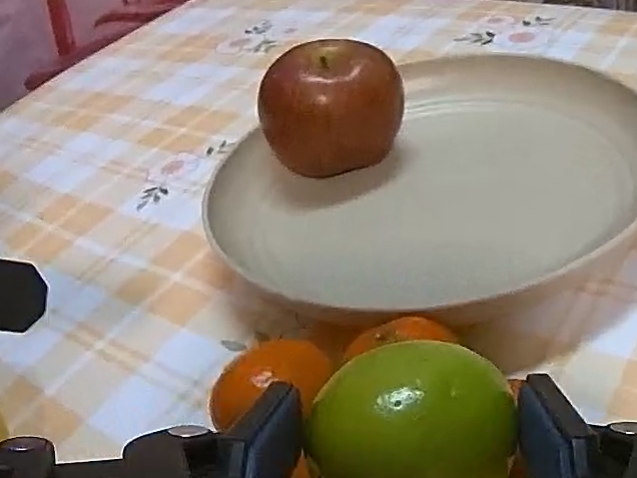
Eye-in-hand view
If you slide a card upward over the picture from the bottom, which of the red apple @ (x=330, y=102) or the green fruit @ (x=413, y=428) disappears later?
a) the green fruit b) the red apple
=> b
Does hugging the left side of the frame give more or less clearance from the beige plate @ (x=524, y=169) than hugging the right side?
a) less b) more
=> b
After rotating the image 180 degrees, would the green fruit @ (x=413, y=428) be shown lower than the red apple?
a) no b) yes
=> a
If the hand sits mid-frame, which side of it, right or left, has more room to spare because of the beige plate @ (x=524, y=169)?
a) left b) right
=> a
